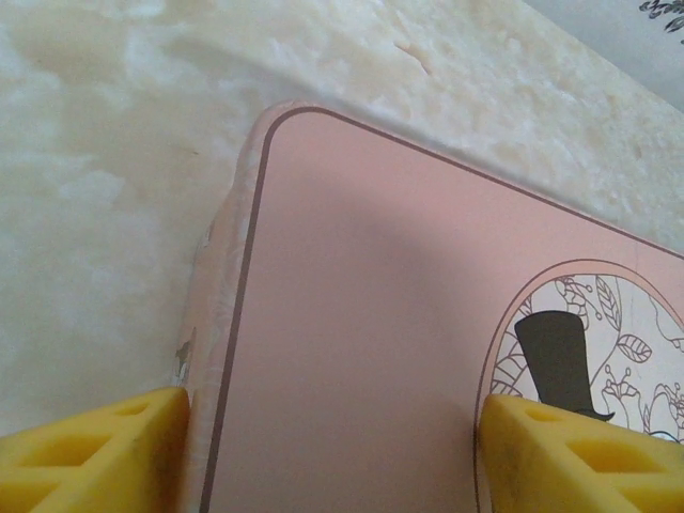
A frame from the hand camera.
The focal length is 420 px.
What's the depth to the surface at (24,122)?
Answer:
Its depth is about 147 millimeters.
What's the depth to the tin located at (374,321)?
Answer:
Its depth is about 89 millimeters.
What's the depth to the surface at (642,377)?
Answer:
Its depth is about 132 millimeters.
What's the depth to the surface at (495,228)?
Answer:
Its depth is about 113 millimeters.
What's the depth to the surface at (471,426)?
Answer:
Its depth is about 95 millimeters.
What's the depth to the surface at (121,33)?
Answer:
Its depth is about 172 millimeters.
